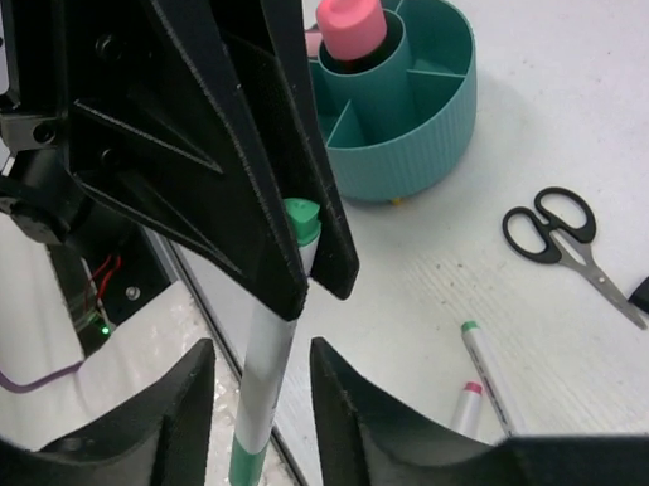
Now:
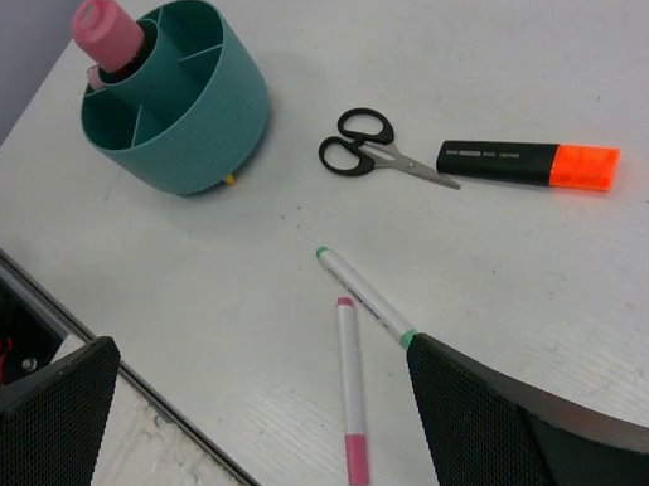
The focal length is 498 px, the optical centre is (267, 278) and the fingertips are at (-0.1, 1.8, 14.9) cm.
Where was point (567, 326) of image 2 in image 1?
out of view
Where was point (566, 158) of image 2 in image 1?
out of view
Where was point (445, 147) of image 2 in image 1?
out of view
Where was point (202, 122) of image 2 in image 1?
[407, 151]
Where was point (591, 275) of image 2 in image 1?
out of view
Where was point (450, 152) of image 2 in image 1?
out of view
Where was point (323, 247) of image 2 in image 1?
[473, 322]
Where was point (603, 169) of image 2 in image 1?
out of view
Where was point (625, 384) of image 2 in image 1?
out of view
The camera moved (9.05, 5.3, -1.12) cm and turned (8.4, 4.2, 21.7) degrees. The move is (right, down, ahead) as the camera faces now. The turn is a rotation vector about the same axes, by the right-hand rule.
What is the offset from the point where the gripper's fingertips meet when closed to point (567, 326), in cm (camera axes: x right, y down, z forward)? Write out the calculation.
Match in image 1: out of view, so can't triangulate
Depth: about 28.2 cm
Right of the camera: about 17.3 cm
Down from the camera: about 2.8 cm
Offset = (right, down, depth) - fingertips = (17.3, 2.8, 28.2) - (-0.1, 1.8, 14.9) = (17.4, 1.0, 13.3) cm
Would closing now pinch that exact spot? no
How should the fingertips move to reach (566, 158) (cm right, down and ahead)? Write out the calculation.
Match in image 1: out of view, so can't triangulate
Depth: about 29.8 cm
Right of the camera: about 18.2 cm
Down from the camera: about -7.3 cm
Offset = (right, down, depth) - fingertips = (18.2, -7.3, 29.8) - (-0.1, 1.8, 14.9) = (18.3, -9.1, 14.9) cm
Would closing now pinch that exact spot? no
